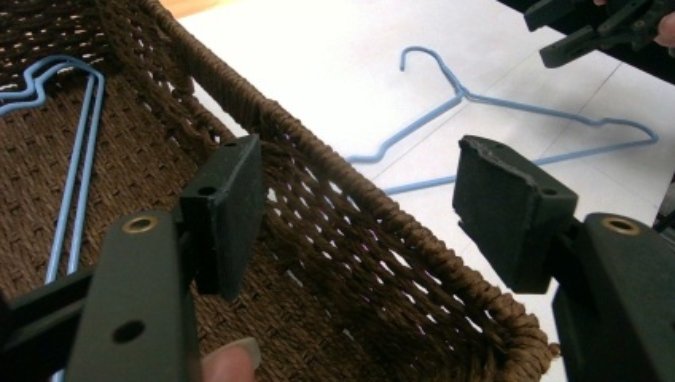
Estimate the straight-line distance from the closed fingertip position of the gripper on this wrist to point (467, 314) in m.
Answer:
0.069

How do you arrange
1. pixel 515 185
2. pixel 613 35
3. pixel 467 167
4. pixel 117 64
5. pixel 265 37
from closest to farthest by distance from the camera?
pixel 515 185
pixel 467 167
pixel 613 35
pixel 117 64
pixel 265 37

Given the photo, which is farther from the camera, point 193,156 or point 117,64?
point 117,64

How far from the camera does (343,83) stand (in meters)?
0.366

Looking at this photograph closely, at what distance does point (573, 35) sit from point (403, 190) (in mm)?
201

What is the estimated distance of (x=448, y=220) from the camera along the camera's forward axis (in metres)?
0.281

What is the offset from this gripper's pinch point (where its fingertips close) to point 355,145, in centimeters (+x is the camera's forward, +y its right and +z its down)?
(20.6, 1.2, -3.7)

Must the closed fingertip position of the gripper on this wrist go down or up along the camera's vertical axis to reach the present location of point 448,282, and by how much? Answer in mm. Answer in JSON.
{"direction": "down", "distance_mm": 38}

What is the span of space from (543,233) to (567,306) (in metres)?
0.016

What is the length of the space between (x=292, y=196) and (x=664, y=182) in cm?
38.9

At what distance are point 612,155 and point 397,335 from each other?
0.340 metres

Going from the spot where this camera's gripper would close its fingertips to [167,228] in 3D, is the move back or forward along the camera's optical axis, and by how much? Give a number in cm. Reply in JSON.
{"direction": "back", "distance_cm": 3.4}

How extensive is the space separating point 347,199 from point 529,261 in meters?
0.081

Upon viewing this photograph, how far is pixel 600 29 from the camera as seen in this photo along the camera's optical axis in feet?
0.930

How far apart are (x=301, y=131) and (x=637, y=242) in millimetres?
122

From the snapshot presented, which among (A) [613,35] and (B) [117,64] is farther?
(B) [117,64]

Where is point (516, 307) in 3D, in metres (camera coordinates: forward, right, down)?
(0.112, 0.058, 0.038)

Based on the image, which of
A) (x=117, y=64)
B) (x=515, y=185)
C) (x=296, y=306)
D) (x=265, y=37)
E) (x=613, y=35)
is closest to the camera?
(x=515, y=185)

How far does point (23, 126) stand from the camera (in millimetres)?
266

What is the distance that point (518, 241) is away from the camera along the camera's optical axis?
0.084m

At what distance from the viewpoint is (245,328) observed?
0.206 metres

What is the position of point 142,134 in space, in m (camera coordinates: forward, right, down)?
(0.280, -0.159, -0.046)

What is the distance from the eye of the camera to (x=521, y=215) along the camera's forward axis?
8.3cm

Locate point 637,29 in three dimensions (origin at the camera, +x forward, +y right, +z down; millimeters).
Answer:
(269, 235, -127)

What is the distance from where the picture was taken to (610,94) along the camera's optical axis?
42.7 cm

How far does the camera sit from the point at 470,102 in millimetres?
378

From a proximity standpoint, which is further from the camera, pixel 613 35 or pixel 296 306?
pixel 613 35
